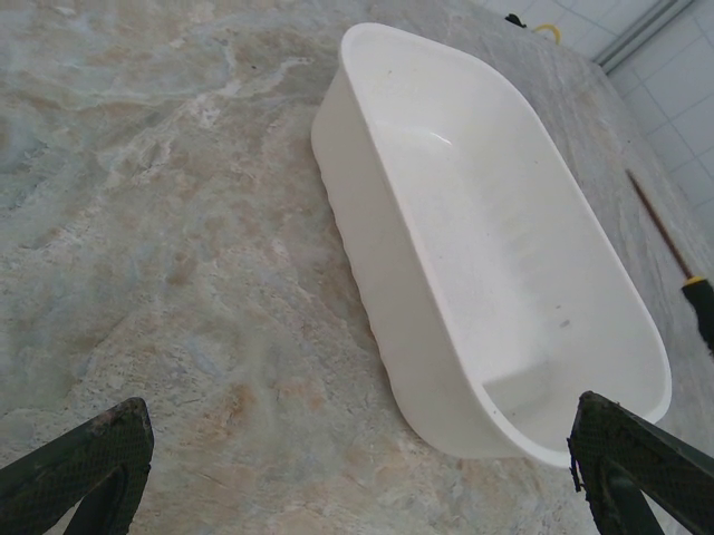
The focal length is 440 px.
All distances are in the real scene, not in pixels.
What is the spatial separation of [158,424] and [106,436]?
9.1cm

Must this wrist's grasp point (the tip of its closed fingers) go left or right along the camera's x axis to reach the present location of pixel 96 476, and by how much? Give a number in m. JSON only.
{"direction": "left", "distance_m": 0.047}

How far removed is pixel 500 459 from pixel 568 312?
10.8cm

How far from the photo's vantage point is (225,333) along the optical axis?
190 millimetres

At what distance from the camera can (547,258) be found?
11.68 inches

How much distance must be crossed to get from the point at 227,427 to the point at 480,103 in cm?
27.1

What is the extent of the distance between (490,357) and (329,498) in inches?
5.19

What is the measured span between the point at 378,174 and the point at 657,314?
0.359 metres

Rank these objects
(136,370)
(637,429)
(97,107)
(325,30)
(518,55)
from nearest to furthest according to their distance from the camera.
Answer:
(637,429)
(136,370)
(97,107)
(325,30)
(518,55)

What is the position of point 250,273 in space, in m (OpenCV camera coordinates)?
(-0.050, 0.002, 0.209)

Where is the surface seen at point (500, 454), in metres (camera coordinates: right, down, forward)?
(0.057, 0.073, 0.172)

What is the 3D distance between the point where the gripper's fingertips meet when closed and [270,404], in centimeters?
10.1

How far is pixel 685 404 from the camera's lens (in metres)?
0.361

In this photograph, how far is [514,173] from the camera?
31.4 centimetres

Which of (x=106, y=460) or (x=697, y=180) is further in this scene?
(x=697, y=180)

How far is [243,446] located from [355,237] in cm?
11.1

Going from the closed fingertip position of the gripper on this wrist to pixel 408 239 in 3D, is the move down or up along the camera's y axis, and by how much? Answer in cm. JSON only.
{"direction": "up", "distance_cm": 4.5}

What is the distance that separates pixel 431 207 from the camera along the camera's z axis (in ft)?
0.984

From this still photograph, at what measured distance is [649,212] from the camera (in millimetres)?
523

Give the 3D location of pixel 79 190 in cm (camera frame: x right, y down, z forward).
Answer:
(-11.8, -3.4, 18.6)

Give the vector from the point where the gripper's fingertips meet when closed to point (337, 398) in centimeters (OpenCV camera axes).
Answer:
(-1.0, 2.7, 10.7)

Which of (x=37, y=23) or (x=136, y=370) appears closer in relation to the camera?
(x=136, y=370)

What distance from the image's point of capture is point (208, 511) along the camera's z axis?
0.513 feet

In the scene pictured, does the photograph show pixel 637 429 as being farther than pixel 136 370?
No

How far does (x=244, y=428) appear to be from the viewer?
0.578 feet

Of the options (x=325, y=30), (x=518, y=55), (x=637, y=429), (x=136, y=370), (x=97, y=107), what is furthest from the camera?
(x=518, y=55)

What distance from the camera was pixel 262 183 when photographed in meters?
0.239
